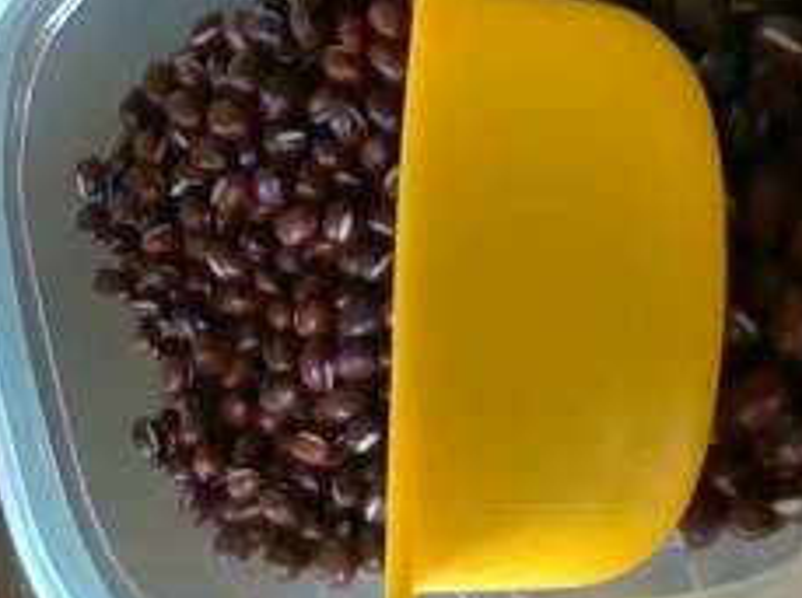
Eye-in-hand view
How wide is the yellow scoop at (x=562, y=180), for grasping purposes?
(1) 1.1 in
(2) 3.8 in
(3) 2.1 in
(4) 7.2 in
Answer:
(1)
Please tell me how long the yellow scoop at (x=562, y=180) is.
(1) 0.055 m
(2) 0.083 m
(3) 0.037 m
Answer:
(1)
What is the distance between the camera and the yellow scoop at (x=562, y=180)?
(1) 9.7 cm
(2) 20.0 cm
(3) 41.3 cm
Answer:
(1)
